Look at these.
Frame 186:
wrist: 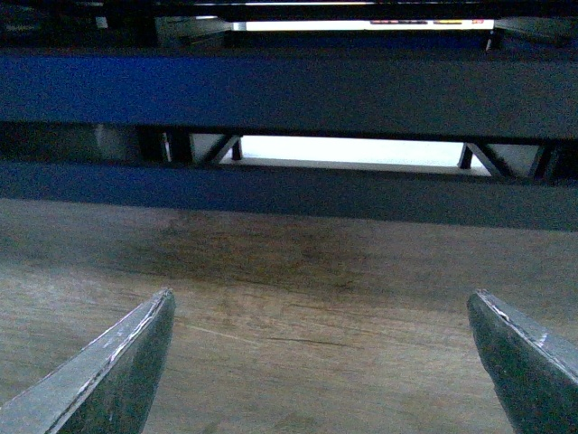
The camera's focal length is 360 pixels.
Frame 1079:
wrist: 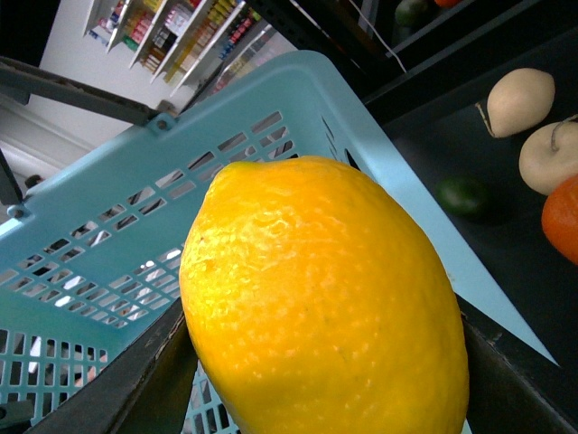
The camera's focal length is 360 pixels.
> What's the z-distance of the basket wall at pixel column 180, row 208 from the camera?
About 29.8 cm from the camera.
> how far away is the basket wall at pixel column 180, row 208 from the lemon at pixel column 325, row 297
That's roughly 25.4 cm.
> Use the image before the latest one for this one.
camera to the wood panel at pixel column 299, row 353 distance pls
Around 23.8 cm.
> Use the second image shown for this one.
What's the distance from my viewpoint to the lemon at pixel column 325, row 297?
I'd say 6.5 cm.
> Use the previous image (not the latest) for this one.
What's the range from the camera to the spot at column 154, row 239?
Roughly 25.8 cm.
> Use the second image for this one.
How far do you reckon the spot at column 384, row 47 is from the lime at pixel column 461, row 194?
Looks like 51.3 cm.
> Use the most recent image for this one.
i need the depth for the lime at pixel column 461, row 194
Depth: 47.9 cm.
